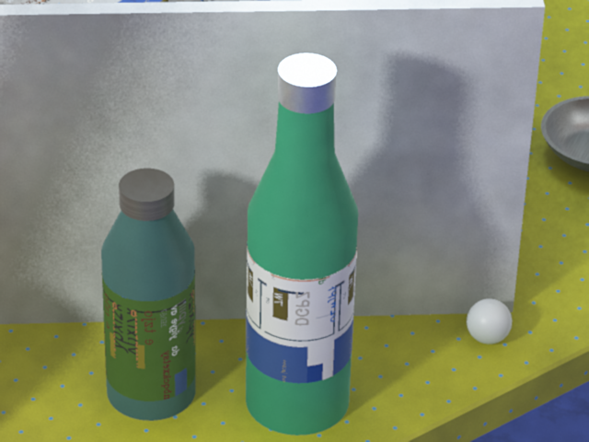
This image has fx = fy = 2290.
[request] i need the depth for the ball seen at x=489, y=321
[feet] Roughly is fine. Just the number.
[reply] 4
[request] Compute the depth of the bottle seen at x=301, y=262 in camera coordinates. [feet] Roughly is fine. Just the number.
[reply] 4
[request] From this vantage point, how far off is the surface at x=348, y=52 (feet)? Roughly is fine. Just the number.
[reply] 4
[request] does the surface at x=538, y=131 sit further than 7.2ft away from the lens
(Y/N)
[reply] N
